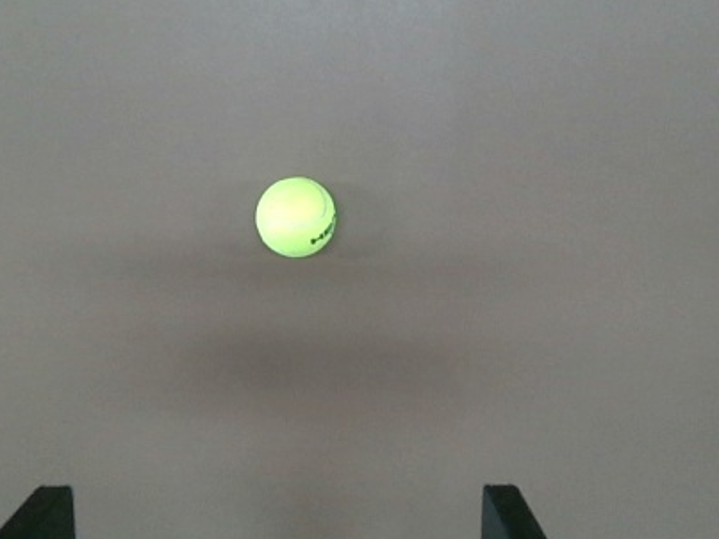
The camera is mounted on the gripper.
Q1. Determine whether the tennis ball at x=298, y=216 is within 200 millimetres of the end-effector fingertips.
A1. no

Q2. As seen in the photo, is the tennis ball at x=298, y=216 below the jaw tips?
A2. no

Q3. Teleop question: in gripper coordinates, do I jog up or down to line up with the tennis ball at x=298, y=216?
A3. up

